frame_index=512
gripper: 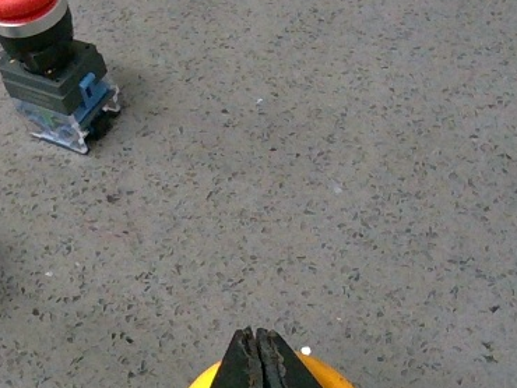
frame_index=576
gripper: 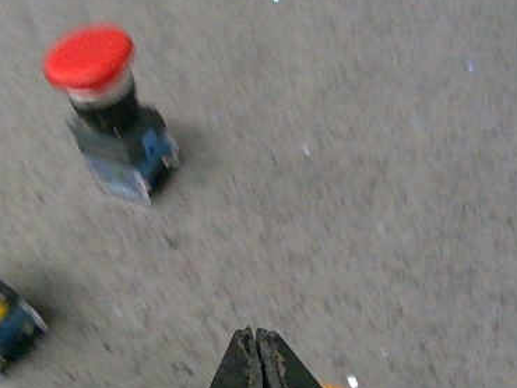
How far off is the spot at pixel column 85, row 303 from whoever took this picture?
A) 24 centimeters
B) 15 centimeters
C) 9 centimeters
A
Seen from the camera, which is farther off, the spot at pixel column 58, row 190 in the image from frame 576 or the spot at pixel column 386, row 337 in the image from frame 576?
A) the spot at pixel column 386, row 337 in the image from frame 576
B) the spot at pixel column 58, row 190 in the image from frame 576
B
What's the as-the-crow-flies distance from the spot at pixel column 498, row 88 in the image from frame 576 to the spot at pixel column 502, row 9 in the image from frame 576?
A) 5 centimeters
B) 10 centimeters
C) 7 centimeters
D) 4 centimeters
C
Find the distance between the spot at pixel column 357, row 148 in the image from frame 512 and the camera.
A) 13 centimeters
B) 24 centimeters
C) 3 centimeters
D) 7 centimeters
B
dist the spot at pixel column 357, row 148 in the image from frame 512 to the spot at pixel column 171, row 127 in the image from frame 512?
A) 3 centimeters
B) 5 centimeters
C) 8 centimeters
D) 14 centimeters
C
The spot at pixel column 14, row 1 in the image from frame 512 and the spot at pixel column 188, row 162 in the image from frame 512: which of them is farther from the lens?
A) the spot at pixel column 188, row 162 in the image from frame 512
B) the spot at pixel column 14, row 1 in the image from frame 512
A
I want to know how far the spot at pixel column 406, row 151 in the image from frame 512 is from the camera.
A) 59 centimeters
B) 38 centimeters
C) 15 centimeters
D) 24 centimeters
D
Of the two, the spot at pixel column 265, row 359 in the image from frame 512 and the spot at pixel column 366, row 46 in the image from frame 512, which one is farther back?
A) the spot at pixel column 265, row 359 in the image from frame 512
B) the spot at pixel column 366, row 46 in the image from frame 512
B
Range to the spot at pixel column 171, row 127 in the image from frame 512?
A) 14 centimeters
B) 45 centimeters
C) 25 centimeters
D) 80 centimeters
C
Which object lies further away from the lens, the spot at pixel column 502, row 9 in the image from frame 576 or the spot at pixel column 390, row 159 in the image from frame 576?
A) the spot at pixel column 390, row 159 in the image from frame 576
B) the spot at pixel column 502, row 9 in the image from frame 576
B
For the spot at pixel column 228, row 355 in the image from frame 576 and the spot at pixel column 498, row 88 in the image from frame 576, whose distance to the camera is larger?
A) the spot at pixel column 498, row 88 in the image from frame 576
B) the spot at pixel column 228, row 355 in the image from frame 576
A
